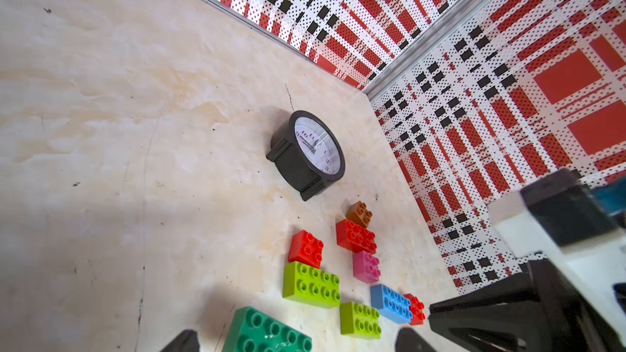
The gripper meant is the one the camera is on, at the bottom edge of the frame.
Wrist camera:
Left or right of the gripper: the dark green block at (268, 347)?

Left, that's it.

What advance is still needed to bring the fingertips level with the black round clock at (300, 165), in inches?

Roughly 8.6in ahead of the tips.

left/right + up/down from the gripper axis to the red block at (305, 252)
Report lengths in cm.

Go 1.0cm right and 6.4cm down.

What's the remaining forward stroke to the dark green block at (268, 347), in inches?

Still 1.6in.

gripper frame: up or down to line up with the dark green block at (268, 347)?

Shift down.

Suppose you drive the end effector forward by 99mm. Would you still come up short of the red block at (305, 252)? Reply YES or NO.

YES.

